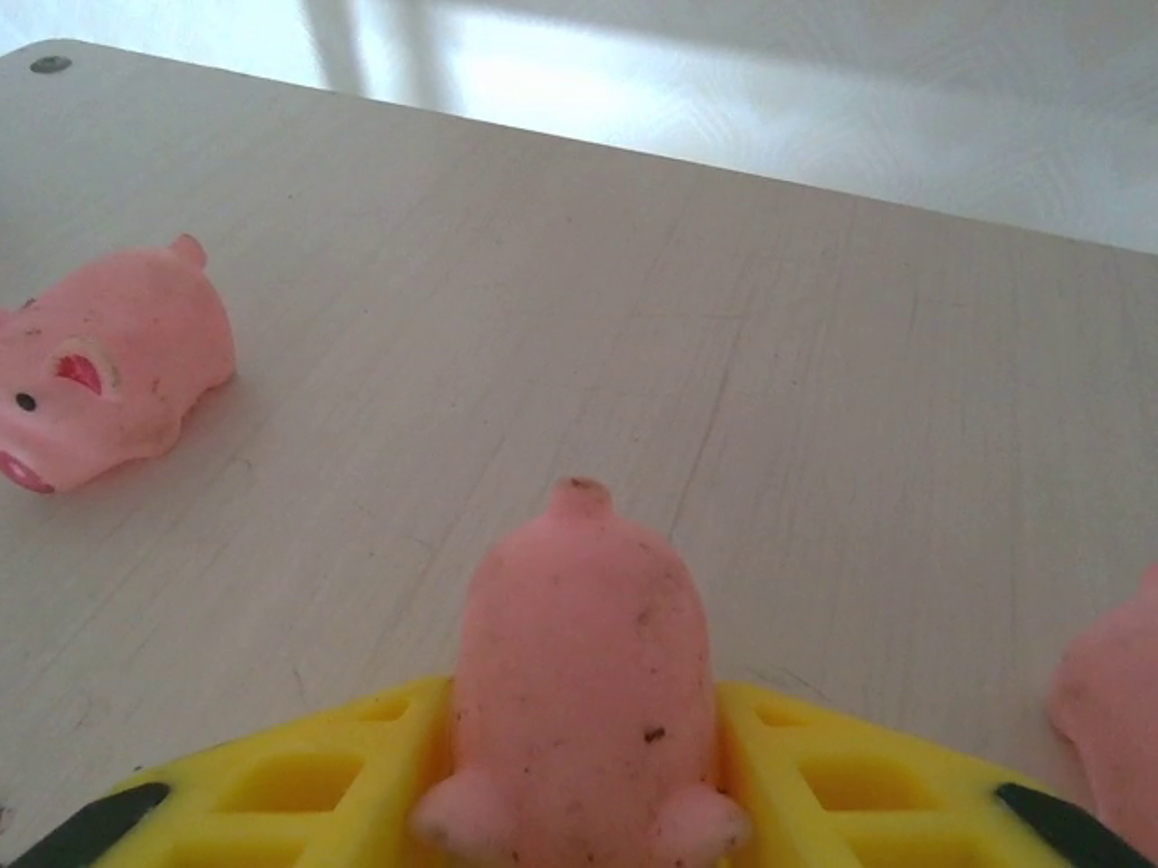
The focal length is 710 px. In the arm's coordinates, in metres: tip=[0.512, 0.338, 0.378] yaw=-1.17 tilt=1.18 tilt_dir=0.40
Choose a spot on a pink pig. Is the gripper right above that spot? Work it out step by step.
Pink pig: pixel (579, 635)
Where the gripper would land: (583, 714)
Error right in the picture ~ -0.001 m
Error up in the picture ~ -0.002 m
Picture right, in the arm's axes = (cos(yaw), sin(yaw)) = (cos(-1.17), sin(-1.17)) = (0.390, -0.921)
Picture up, in the arm's axes = (-sin(yaw), cos(yaw)) = (0.921, 0.390)
Move = error right * picture right + error up * picture up = -0.001 * (0.390, -0.921) + (-0.002) * (0.921, 0.390) = (-0.002, 0.000) m
New position = tip + move = (0.512, 0.338) + (-0.002, 0.000) = (0.510, 0.338) m
Length of the move = sqrt((-0.002)**2 + 0.000**2) = 0.002 m
Lined up (within 0.02 m)? 0.002 < 0.02, so yes
